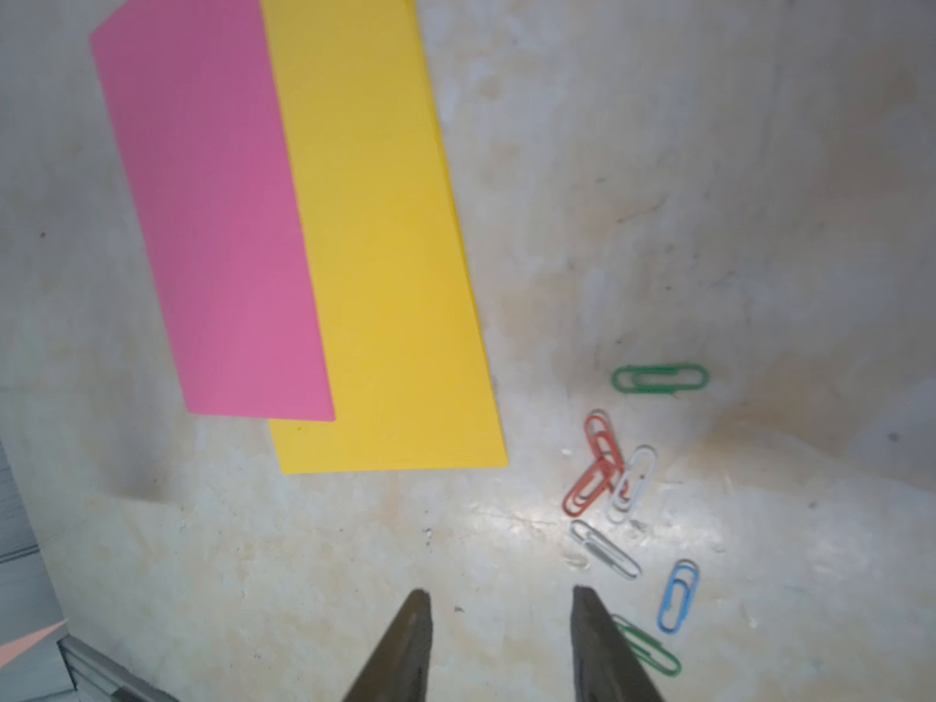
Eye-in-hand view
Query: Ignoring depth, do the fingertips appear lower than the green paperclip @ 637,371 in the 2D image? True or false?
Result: True.
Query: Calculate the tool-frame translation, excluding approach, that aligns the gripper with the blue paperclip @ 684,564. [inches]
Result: The in-plane displacement from the gripper axis to the blue paperclip @ 684,564 amounts to 2.3 inches to the right and 0.9 inches down.
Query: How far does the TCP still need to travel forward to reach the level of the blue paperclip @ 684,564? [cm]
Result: About 2.9 centimetres along the axis.
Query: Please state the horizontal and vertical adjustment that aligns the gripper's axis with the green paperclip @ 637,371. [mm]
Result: Shift 41 millimetres to the right and 33 millimetres up.
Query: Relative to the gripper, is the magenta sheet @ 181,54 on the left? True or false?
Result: true
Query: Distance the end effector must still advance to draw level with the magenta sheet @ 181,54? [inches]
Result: 6.6 inches ahead.
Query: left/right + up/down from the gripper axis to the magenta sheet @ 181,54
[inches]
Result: Aligning the claw with the magenta sheet @ 181,54 in the end effector's frame takes 6.2 inches to the left and 5.2 inches up.
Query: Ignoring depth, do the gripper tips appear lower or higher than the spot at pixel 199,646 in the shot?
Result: The gripper tips are higher in the shot.
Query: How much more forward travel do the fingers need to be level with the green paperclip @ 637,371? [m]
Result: About 0.049 metres, forward only.
